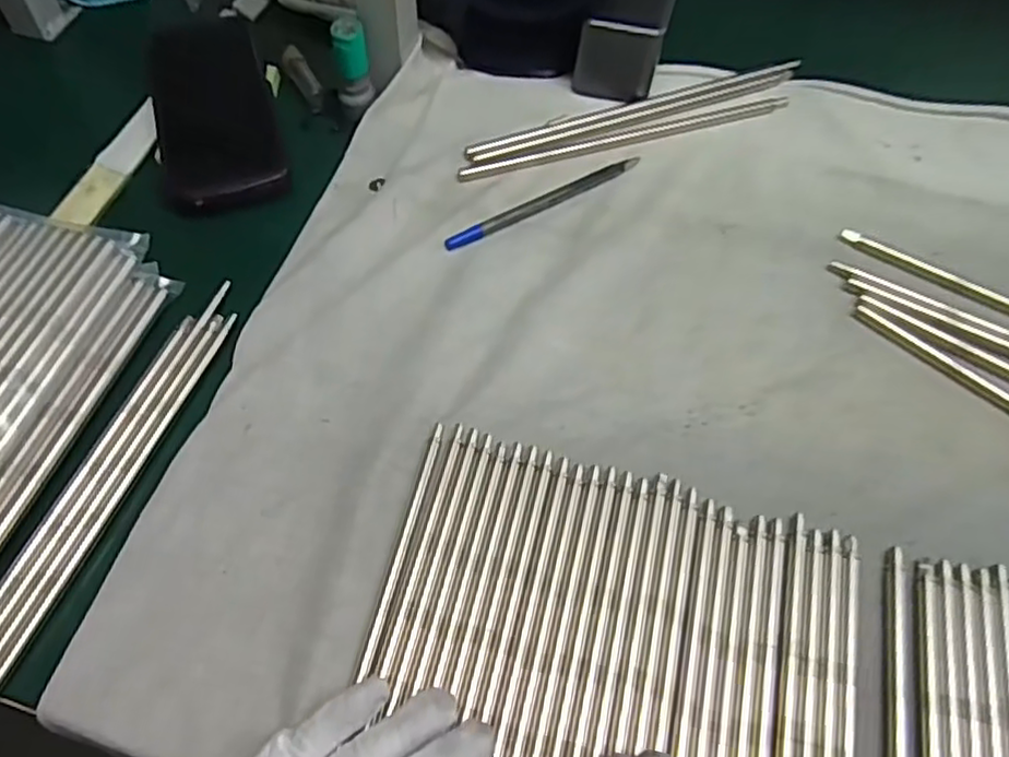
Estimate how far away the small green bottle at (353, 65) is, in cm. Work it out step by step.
Endpoints: (342, 16), (359, 112)
True size ≈ 6.4 cm
Apparent size = √((359 - 342)² + (112 - 16)²) = 97 px
Focal length ≈ 700 px
Distance from the camera = focal length × true size / apparent size = 700 × 6.4 / 97 = 46.2 cm
